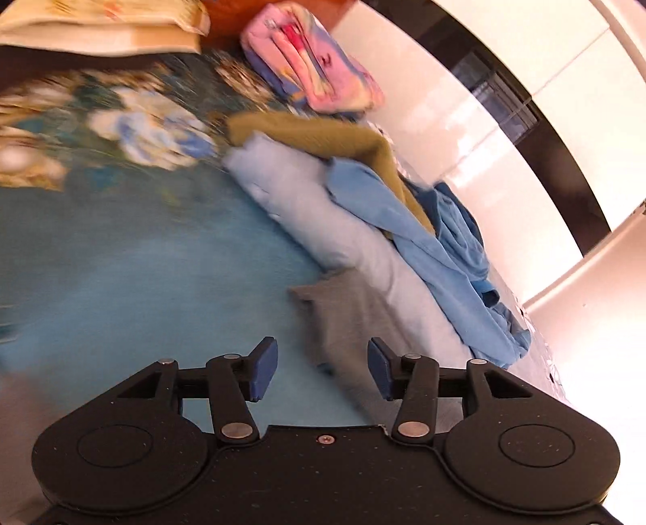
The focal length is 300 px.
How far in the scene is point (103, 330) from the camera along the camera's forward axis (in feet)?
0.54

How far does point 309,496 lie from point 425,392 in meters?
0.05

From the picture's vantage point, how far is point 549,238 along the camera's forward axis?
4.896 ft

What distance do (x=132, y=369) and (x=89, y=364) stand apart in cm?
3.2

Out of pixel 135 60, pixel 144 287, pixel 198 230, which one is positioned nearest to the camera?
pixel 144 287

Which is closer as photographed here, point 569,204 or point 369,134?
point 369,134

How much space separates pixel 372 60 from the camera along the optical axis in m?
1.34

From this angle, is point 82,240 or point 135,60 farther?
point 135,60

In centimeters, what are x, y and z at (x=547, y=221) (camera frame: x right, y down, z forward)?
(132.5, -28.7, 145.4)

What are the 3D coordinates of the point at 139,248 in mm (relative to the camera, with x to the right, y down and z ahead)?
(-164, -18, 228)

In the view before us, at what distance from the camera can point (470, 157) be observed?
145.5cm

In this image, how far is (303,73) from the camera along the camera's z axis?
0.74 meters

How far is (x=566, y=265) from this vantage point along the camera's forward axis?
4.951 ft

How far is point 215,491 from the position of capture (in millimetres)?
41

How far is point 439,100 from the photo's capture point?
53.47 inches

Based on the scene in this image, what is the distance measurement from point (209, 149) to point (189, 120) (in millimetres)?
75

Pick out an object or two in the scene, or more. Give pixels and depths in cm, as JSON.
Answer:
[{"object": "light blue quilt roll", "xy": [307, 209], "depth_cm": 36.0}, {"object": "olive garment", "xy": [323, 133], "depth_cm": 42.1}, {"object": "teal bedspread", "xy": [140, 282], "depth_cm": 21.1}, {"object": "pink folded blanket", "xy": [315, 81], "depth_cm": 75.7}, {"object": "grey garment", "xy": [347, 318], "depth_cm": 29.5}]

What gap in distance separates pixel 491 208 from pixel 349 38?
4.158ft
